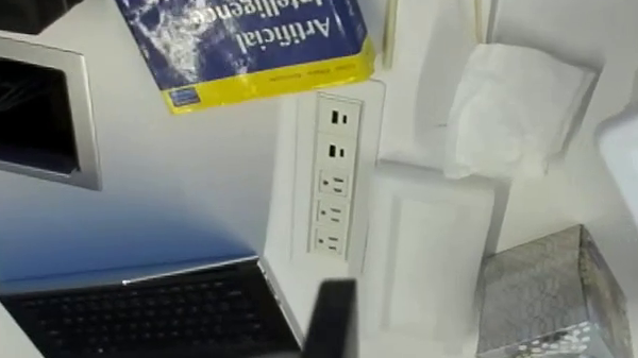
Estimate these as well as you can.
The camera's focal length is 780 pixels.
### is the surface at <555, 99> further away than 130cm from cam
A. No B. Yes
A. No

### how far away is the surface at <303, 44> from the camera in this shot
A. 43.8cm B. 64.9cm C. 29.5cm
B. 64.9cm

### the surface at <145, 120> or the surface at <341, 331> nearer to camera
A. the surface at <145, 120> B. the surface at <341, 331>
B. the surface at <341, 331>

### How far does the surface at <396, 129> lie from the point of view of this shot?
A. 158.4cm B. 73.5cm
B. 73.5cm

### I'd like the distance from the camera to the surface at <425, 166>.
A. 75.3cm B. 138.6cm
A. 75.3cm

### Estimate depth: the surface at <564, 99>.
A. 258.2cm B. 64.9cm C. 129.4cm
B. 64.9cm

